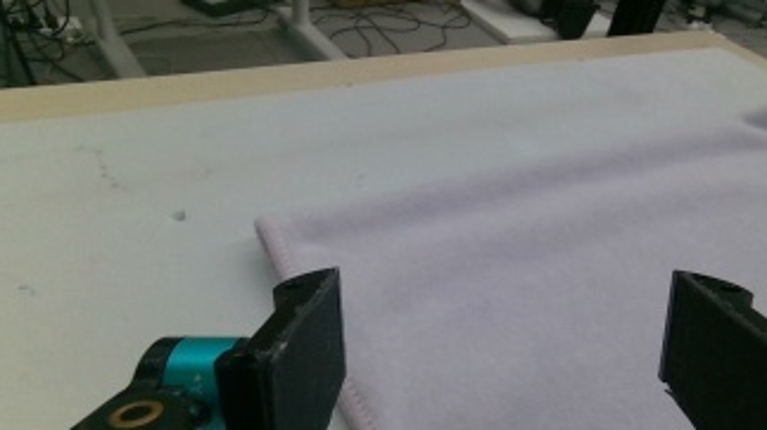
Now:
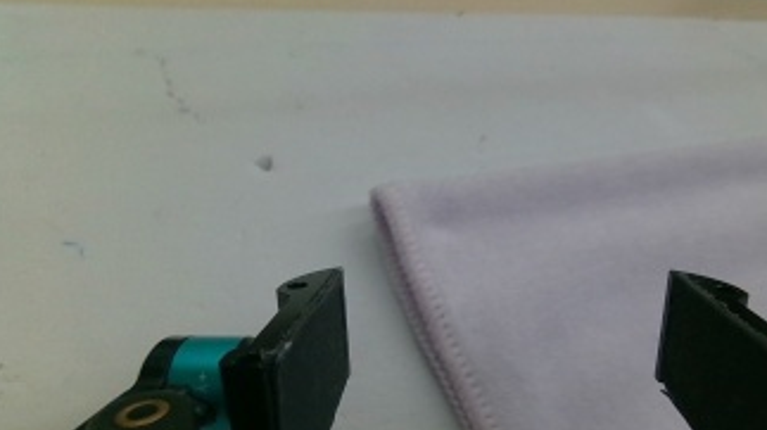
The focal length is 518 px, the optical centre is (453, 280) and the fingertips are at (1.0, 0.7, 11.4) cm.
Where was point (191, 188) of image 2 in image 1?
[120, 240]
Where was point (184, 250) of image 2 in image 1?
[115, 285]
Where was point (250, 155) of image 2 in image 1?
[167, 211]
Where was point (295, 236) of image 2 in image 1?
[202, 265]
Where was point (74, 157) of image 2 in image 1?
[27, 228]
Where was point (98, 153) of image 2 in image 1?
[46, 223]
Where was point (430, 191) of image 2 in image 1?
[302, 215]
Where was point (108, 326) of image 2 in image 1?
[55, 343]
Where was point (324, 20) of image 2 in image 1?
[231, 105]
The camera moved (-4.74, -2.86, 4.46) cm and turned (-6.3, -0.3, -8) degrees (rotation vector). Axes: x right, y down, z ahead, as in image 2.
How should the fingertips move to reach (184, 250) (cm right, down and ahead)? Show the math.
In image 1: (115, 285)
Lens distortion: small
With the camera's turn undone = (115, 285) rotated by (6.3, 0.3, 8) degrees = (122, 181)
Parallax in y = 181 - 250 = -69 px
Pixels from centre = 181 - 280 = -99 px
Depth = (focal length * move down - pixels from centre * move ahead) / parallax = (518 * (-2.86) - (-99) * 4.46) / (-69) = (-1481.48 - (-441.54)) / (-69) = -1039.94 / (-69) = 15.1 cm
Right of the camera = (x - centre x) * depth / focal length = (184 - 453) * 15.1 / 518 = -7.8 cm
Down from the camera = (y - centre y) * depth / focal length = (250 - 280) * 15.1 / 518 = -0.9 cm
From the fingertips = (right, down, depth) - fingertips = (-7.8, -0.9, 15.1) - (1.0, 0.7, 11.4) = (-8.8, -1.6, 3.7) cm
Would the fingertips close on that exact spot? no
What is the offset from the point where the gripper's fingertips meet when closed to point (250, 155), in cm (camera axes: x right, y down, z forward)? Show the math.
In image 1: (167, 211)
Lens distortion: small
With the camera's turn undone = (167, 211) rotated by (6.3, 0.3, 8) degrees = (180, 112)
Parallax in x = 180 - 250 = -70 px
Pixels from centre = 180 - 453 = -273 px
Depth = (focal length * move right - pixels from centre * move ahead) / parallax = (518 * (-4.74) - (-273) * 4.46) / (-70) = (-2455.32 - (-1217.58)) / (-70) = -1237.74 / (-70) = 17.7 cm
Right of the camera = (x - centre x) * depth / focal length = (250 - 453) * 17.7 / 518 = -6.9 cm
Down from the camera = (y - centre y) * depth / focal length = (155 - 280) * 17.7 / 518 = -4.3 cm
From the fingertips = (right, down, depth) - fingertips = (-6.9, -4.3, 17.7) - (1.0, 0.7, 11.4) = (-7.9, -5.0, 6.3) cm
Would the fingertips close on that exact spot? no
